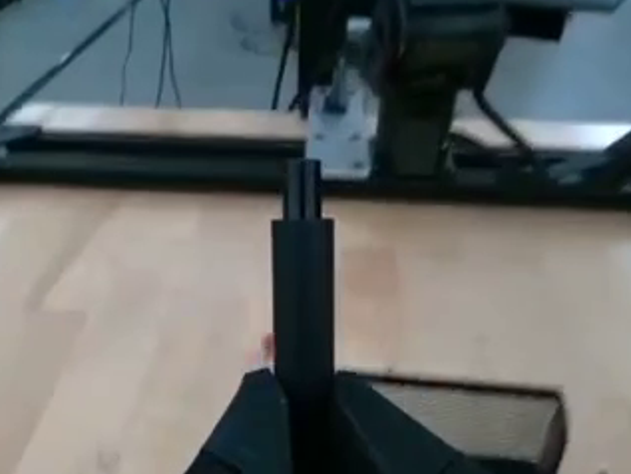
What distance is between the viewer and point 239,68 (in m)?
3.175

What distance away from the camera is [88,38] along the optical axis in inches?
139.35

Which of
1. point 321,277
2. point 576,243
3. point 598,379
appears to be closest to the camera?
point 321,277

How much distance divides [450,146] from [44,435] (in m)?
0.364

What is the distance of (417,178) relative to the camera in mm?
494

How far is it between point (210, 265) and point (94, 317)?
83 mm

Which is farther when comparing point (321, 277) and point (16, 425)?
point (16, 425)

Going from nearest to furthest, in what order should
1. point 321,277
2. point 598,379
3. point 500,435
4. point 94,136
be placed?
1. point 321,277
2. point 500,435
3. point 598,379
4. point 94,136

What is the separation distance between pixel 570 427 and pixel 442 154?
0.783 feet

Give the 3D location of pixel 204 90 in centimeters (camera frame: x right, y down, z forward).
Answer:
(-51.1, -65.9, 293.6)

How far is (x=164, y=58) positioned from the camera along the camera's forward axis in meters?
3.185

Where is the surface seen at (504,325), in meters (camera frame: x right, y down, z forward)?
(0.107, 0.051, 0.379)

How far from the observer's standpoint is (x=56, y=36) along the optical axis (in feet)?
11.965

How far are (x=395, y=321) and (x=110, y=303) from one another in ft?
0.556

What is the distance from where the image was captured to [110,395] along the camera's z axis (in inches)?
12.40

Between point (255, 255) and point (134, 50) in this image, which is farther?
point (134, 50)

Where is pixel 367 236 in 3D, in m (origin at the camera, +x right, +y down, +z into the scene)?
(0.034, 0.000, 0.454)

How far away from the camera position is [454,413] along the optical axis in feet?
0.891

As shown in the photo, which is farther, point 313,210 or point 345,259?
point 345,259

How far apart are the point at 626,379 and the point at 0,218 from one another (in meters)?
0.415

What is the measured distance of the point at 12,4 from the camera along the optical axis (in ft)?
13.818

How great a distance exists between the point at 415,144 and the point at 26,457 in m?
0.336

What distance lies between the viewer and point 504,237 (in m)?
0.459
